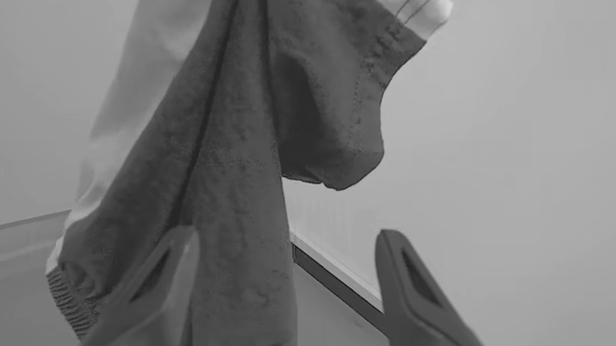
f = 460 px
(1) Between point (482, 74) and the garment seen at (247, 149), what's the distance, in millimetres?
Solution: 611
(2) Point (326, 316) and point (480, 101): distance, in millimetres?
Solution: 470
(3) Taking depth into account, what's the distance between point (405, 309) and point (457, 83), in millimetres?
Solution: 686
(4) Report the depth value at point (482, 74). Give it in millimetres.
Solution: 686
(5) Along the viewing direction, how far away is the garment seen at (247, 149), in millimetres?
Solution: 156
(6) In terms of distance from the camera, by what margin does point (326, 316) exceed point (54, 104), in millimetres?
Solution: 135
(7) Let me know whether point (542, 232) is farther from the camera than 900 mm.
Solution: nope
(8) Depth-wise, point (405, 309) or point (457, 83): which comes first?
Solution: point (405, 309)
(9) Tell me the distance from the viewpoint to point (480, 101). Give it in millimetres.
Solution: 695
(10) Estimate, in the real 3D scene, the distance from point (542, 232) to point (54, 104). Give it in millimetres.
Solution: 768
